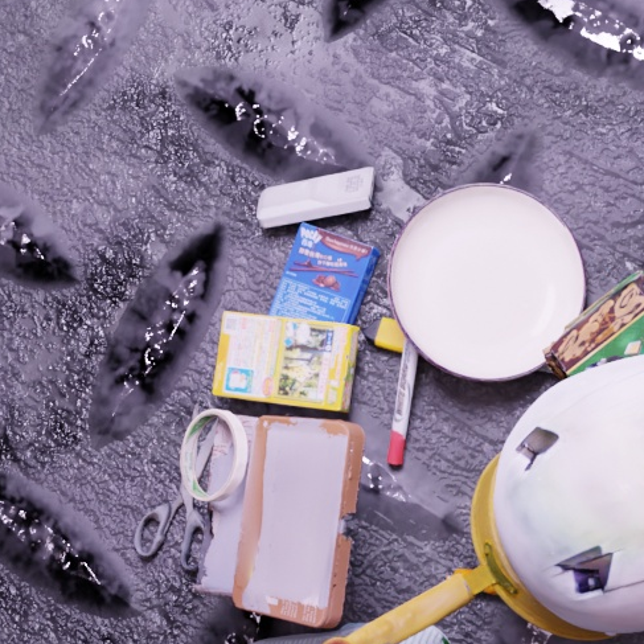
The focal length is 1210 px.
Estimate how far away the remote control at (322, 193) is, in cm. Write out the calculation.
Opposite edges: (256, 211), (374, 188)
Real span across the view ~ 12.3 cm
Span in the image = sqrt((374 - 256)**2 + (211 - 188)**2) = 120 px
Distance = focal length * real span / span in the image = 1210 * 12.3 / 120 = 124.0 cm
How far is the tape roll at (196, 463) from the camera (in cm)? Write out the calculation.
Opposite edges: (214, 408), (214, 502)
Real span across the view ~ 8.7 cm
Span in the image = 502 - 408 = 94 px
Distance = focal length * real span / span in the image = 1210 * 8.7 / 94 = 112.0 cm
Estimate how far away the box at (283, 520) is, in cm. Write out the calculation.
Opposite edges: (277, 416), (277, 619)
Real span across the view ~ 19.0 cm
Span in the image = 619 - 416 = 203 px
Distance = focal length * real span / span in the image = 1210 * 19.0 / 203 = 113.3 cm
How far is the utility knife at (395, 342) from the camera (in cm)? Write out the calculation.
Opposite edges: (375, 323), (535, 371)
Real span across the view ~ 16.6 cm
Span in the image = sqrt((535 - 375)**2 + (371 - 323)**2) = 167 px
Distance = focal length * real span / span in the image = 1210 * 16.6 / 167 = 120.3 cm
